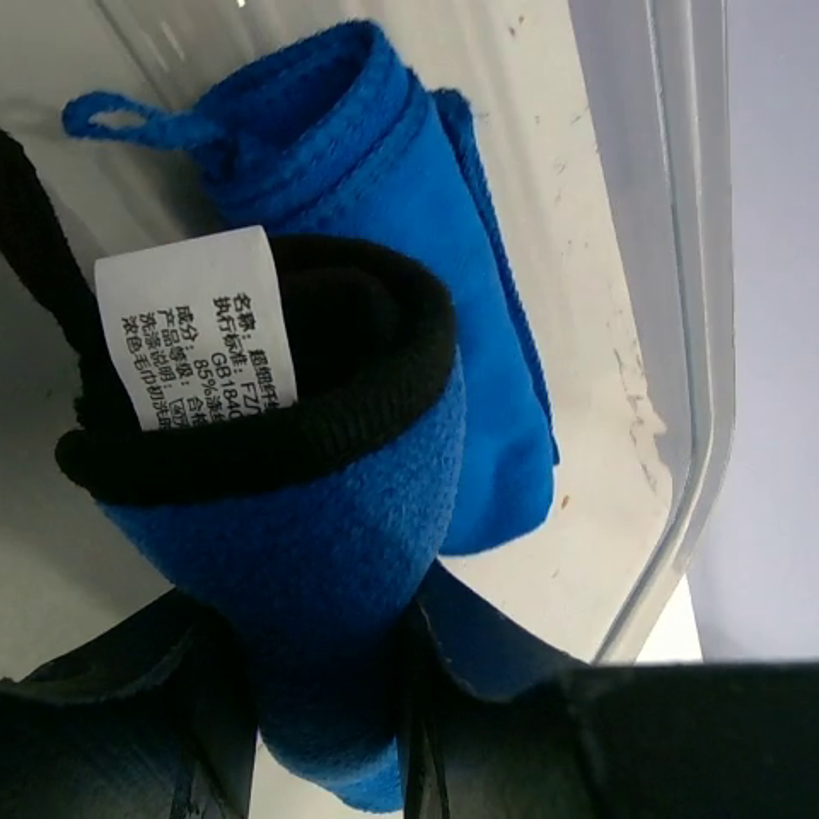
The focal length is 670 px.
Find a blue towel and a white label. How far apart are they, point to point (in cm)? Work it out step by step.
Blue towel: pixel (325, 137), depth ≈ 12.9 cm
White label: pixel (191, 307), depth ≈ 8.2 cm
Offset across the image ≈ 4.3 cm
Depth offset = 12.9 - 8.2 = 4.7 cm
Straight-line distance = sqrt(offset across the image^2 + depth offset^2) = sqrt(4.3^2 + 4.7^2) = 6.4 cm
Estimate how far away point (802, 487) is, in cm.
39.5
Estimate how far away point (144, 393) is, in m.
0.084
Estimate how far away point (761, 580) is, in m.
0.517
